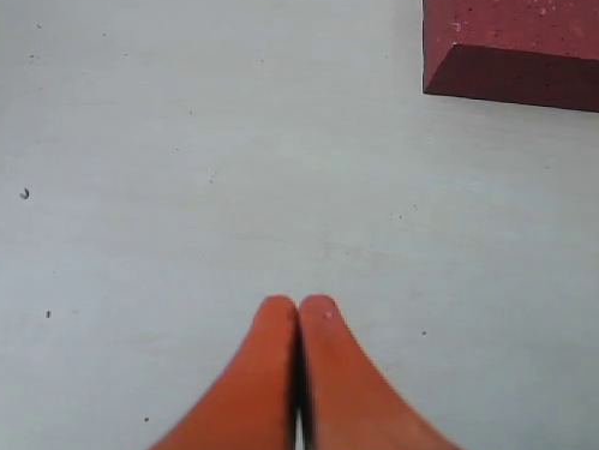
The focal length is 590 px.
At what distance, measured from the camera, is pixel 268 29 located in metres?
0.35

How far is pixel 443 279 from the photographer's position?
1.007 ft

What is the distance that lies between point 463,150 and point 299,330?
25.8 centimetres

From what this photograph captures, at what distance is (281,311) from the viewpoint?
10.8 cm

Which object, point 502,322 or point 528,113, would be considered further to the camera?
point 528,113

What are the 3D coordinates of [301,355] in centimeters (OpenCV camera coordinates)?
(0.0, 2.1, 9.8)

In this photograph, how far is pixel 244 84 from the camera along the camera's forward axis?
1.092 feet

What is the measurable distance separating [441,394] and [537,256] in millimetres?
91

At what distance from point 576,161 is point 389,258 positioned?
0.13 metres

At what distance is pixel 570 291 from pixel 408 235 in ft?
0.28

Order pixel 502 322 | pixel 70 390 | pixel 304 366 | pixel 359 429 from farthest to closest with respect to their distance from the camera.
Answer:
pixel 502 322 → pixel 70 390 → pixel 304 366 → pixel 359 429

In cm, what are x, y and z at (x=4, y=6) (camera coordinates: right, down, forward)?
(-17.0, -12.6, 33.3)

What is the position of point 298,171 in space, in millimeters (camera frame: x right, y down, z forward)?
(-1, -29, 318)

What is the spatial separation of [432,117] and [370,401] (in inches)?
11.04

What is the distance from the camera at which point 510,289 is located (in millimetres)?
309

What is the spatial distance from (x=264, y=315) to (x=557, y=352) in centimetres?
24.0

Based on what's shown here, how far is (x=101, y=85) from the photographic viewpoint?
0.32 meters

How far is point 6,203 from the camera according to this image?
29.6 cm

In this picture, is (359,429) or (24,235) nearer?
(359,429)

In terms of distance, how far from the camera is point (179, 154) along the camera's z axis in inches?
12.38

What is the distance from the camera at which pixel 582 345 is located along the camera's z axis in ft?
1.00

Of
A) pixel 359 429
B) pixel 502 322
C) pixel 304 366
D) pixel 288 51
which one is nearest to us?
pixel 359 429
